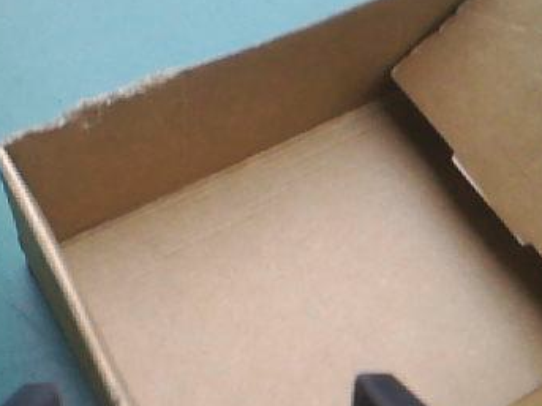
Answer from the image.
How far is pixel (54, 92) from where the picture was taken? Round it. Somewhere near 0.45 m.
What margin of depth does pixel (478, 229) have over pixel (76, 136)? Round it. About 0.11 m further away.
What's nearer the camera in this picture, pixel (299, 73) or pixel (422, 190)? I'd say pixel (299, 73).
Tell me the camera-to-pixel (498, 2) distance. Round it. Approximately 0.39 m.
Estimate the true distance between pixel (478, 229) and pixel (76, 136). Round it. approx 0.22 m
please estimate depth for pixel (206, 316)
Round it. I'd estimate 0.38 m.
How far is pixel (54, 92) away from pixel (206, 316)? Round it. Estimated: 0.16 m.
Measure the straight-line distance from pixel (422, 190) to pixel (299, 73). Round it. Around 0.11 m.
